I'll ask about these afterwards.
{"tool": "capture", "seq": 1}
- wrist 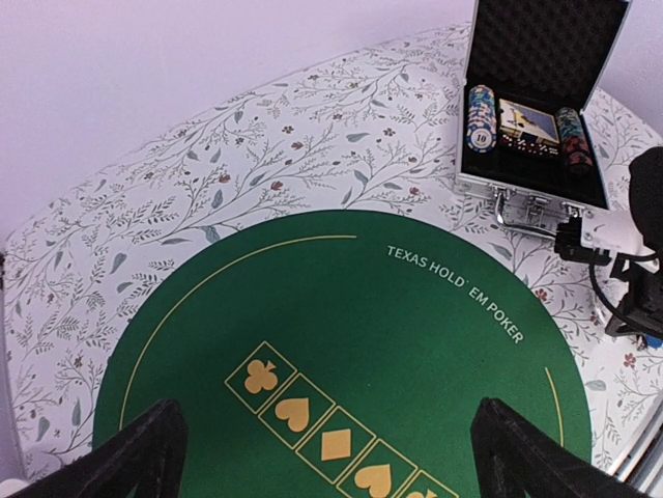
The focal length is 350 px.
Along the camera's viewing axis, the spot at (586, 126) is 409 millimeters out.
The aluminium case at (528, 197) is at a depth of 356 millimeters.
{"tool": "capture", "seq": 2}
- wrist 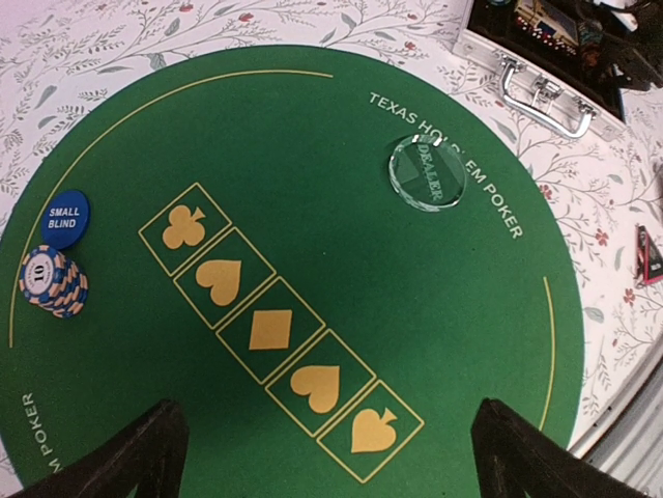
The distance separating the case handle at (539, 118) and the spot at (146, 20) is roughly 414 millimeters.
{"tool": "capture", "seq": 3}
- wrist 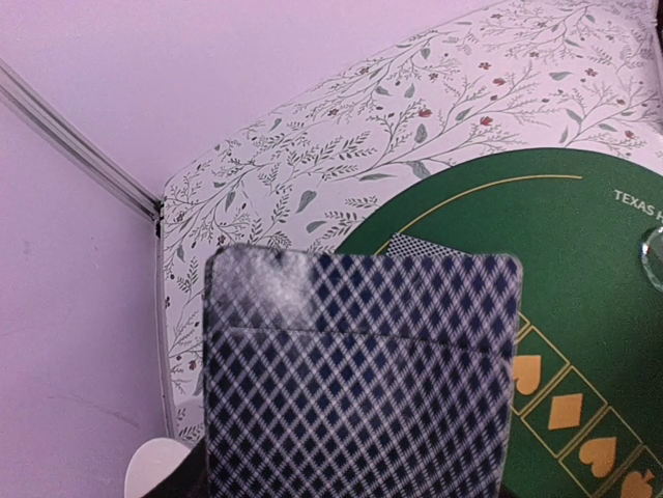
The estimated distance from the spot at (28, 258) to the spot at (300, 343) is 405 millimeters.
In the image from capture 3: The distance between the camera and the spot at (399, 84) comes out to 428 millimeters.
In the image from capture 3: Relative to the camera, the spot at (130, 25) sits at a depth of 340 millimeters.
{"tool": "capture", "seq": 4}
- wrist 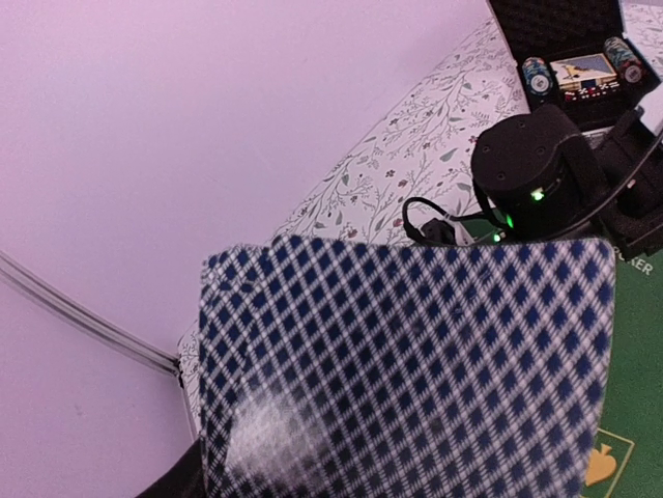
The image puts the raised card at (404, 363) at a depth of 53 millimeters.
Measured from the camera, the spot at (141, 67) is 435 millimeters away.
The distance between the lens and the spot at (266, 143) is 583 millimeters.
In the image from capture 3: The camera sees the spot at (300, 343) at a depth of 61 millimeters.
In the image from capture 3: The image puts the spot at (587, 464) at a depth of 168 millimeters.
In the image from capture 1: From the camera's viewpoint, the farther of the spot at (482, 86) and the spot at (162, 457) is the spot at (482, 86).
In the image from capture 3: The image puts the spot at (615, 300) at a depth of 212 millimeters.
